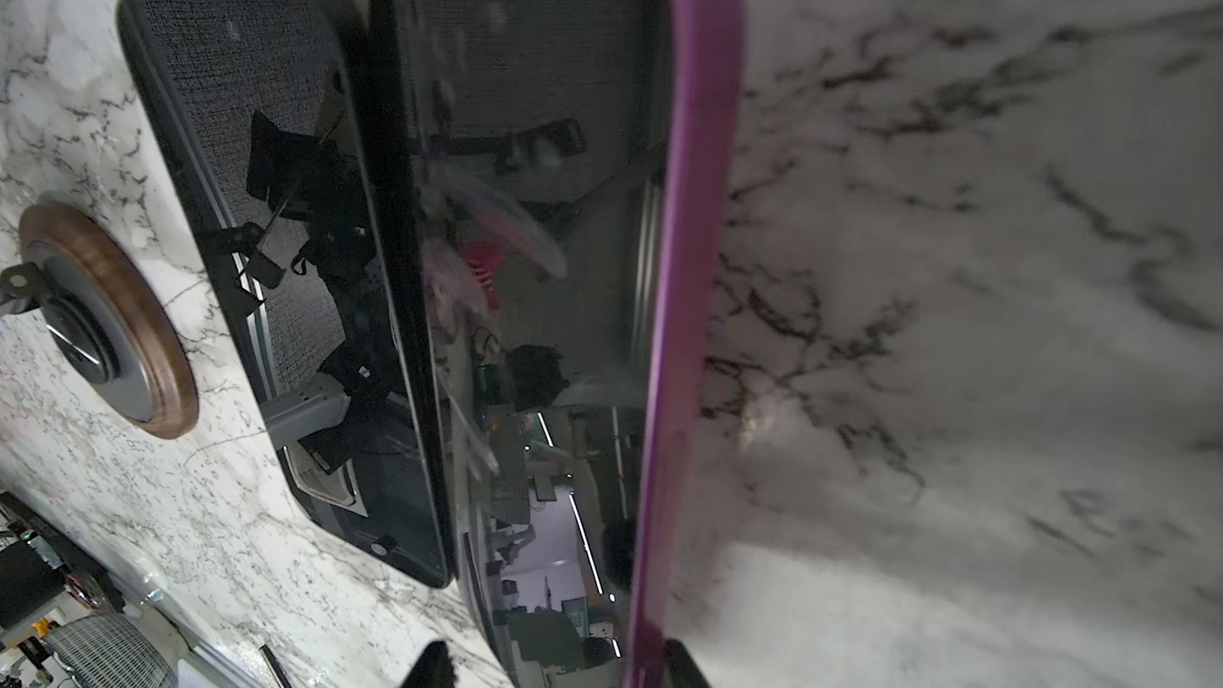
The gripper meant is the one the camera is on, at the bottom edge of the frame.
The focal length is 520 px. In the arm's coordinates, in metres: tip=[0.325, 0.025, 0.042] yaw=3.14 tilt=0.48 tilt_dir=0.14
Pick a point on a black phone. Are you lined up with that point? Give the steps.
Black phone: pixel (283, 250)
Going straight down, the gripper lands at: (576, 631)
Offset right in the picture ≈ -0.083 m
Offset up in the picture ≈ 0.056 m
Picture right, in the arm's axes = (cos(yaw), sin(yaw)) = (cos(3.14), sin(3.14)) = (-1.000, 0.002)
Picture up, in the arm's axes = (-sin(yaw), cos(yaw)) = (-0.002, -1.000)
Move = offset right × picture right + offset up × picture up = -0.083 × (-1.000, 0.002) + 0.056 × (-0.002, -1.000) = (0.083, -0.056) m
Target = tip + move = (0.325, 0.025) + (0.083, -0.056) = (0.408, -0.031) m
Distance to move = √(0.083² + (-0.056)²) = 0.100 m
Lined up (within 0.02 m)? 0.100 ≥ 0.02, so no
